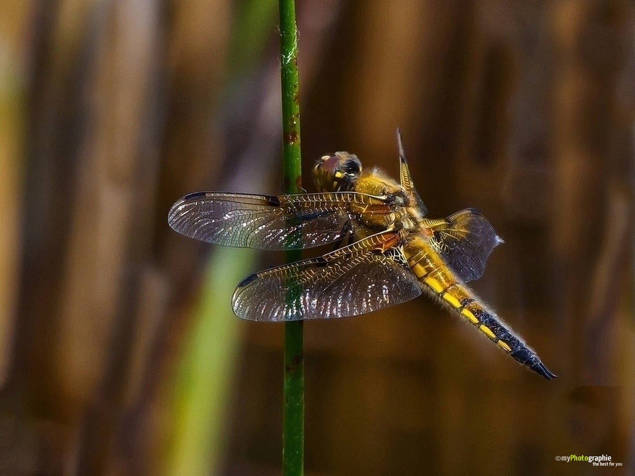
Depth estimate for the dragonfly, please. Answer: Roughly 9.1 cm from the viewpoint.
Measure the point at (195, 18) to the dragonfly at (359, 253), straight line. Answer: Roughly 5.6 cm.
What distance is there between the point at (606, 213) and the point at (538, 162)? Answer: Looks like 1.6 cm.
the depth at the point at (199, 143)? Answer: Depth: 12.2 cm.
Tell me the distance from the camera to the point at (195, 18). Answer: It's about 11.7 cm away.
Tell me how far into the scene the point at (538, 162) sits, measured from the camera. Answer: 12.5 cm from the camera.
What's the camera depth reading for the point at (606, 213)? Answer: Estimated at 12.3 cm.
